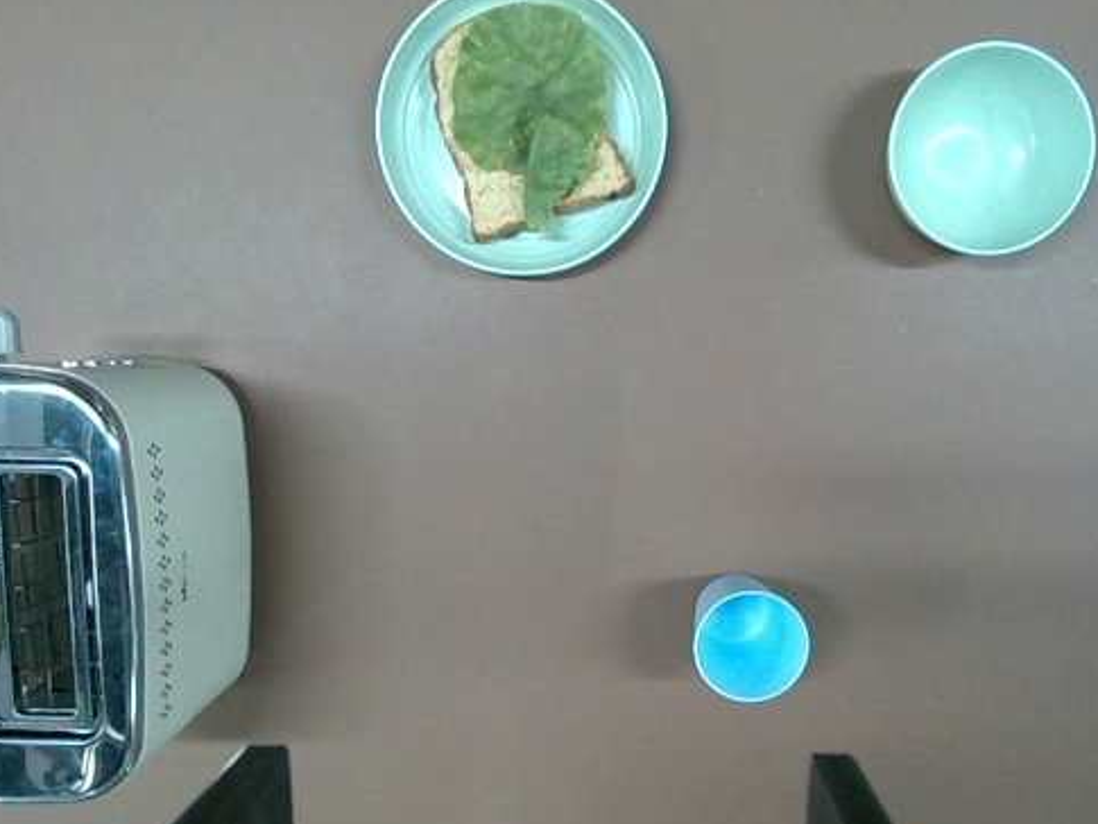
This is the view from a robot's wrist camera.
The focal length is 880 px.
In a horizontally flipped copy of this photo, which side of the blue cup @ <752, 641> would the toaster be on: left or right? Right.
Suppose the toaster got nudged directly away from the blue cup. Would it move to the left or right in the image? Left.
If the pale green bowl @ <994, 143> were pushed directly toward the centre of the photo, which way would it move in the image, right or left? Left.
The pale green bowl @ <994, 143> would end up on which side, left or right, if the picture were turned through 360°? Right.
